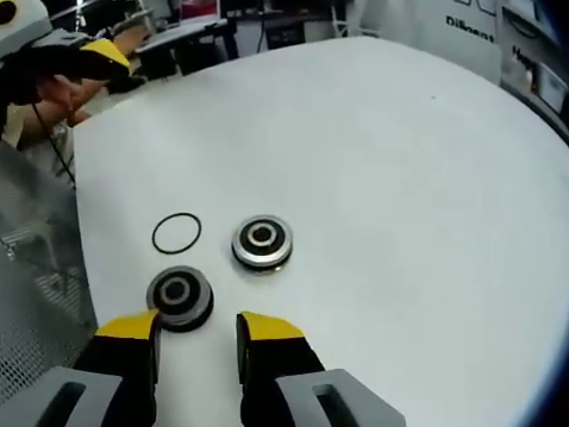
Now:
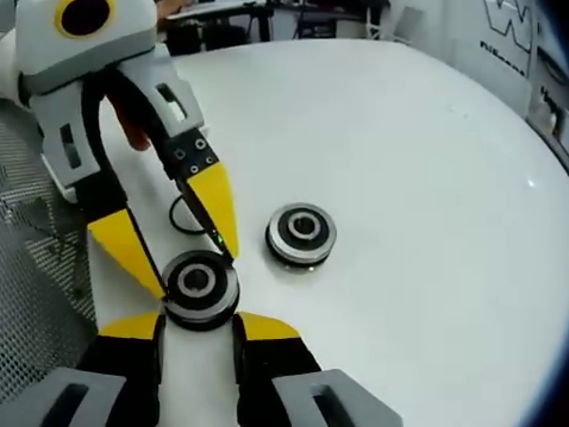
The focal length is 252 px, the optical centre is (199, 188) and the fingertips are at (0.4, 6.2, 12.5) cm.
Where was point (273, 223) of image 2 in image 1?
[236, 236]
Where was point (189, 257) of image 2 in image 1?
[168, 273]
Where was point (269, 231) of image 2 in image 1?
[233, 243]
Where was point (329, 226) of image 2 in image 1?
[285, 231]
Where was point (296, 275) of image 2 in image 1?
[263, 277]
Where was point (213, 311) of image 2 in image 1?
[191, 314]
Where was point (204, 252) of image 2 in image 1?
[180, 267]
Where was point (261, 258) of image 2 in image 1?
[230, 267]
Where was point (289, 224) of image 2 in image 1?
[249, 235]
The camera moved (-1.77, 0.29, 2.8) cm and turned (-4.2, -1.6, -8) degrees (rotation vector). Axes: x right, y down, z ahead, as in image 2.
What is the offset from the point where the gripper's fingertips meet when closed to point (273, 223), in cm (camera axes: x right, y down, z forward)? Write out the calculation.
Match in image 1: (236, 236)
Lens distortion: small
Without the rotation = (236, 236) rotated by (4.2, 1.6, 8) degrees = (237, 222)
Disparity in x = 237 − 273 = -36 px
Pixels from centre = 237 − 199 = 38 px
Depth = (focal length × move right − pixels from centre × move ahead) ÷ disparity = (252 × (-1.77) − 38 × 2.8) ÷ (-36) = (-446.04 − 106.4) ÷ (-36) = -552.44 ÷ (-36) = 15.3 cm
Right of the camera = (x − centre x) × depth ÷ focal length = (273 − 199) × 15.3 ÷ 252 = 4.5 cm
Down from the camera = (y − centre y) × depth ÷ focal length = (223 − 188) × 15.3 ÷ 252 = 2.1 cm
Offset = (right, down, depth) − fingertips = (4.5, 2.1, 15.3) − (0.4, 6.2, 12.5) = (4.1, -4.1, 2.8) cm
Between the fingers? no
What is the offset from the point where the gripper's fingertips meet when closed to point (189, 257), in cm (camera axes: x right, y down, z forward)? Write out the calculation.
Match in image 1: (168, 273)
Lens distortion: too large to triangulate
Estimated depth ≈ 13.5 cm
Right of the camera = (x − centre x) × depth ÷ focal length = (189 − 199) × 13.5 ÷ 252 = -0.5 cm
Down from the camera = (y − centre y) × depth ÷ focal length = (257 − 188) × 13.5 ÷ 252 = 3.7 cm
Offset = (right, down, depth) − fingertips = (-0.5, 3.7, 13.5) − (0.4, 6.2, 12.5) = (-0.9, -2.5, 1.0) cm
Between the fingers? no
